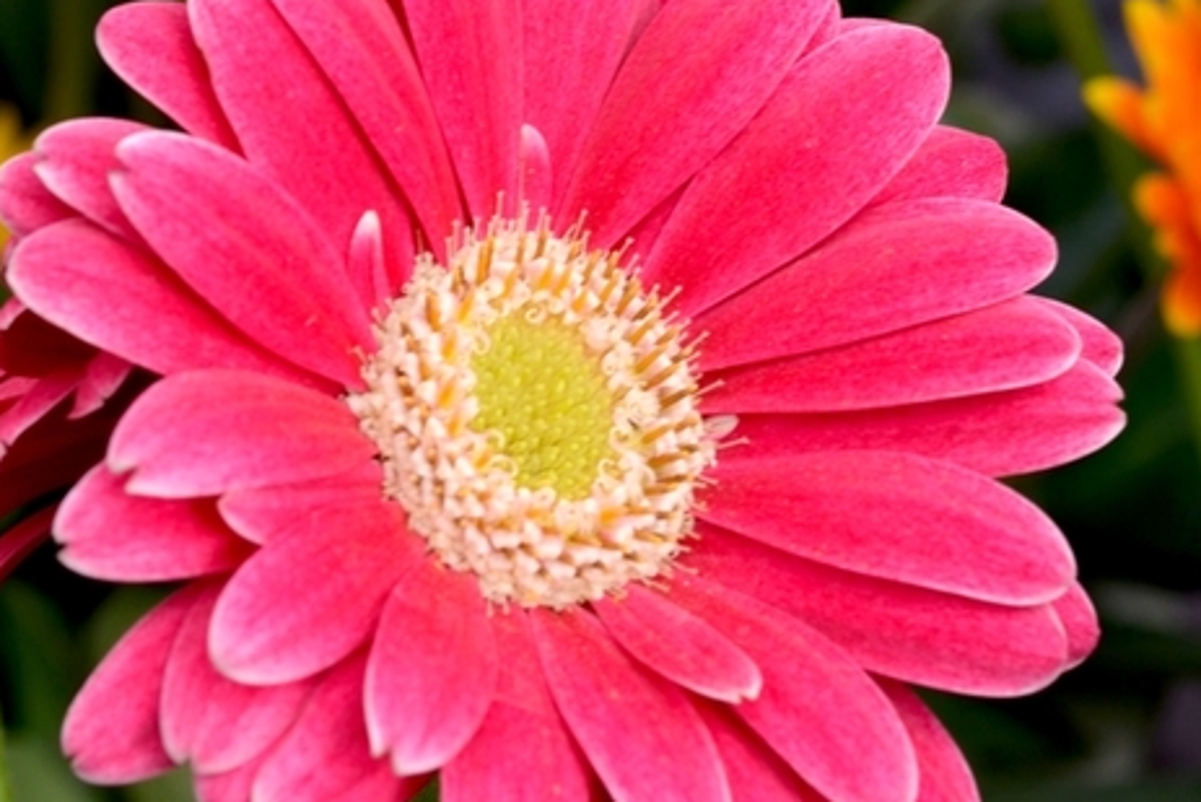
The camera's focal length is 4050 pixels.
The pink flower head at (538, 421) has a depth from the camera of 327 mm.
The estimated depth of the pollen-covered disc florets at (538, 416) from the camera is 327 mm.
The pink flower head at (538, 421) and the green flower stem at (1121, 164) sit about 187 mm from each other.
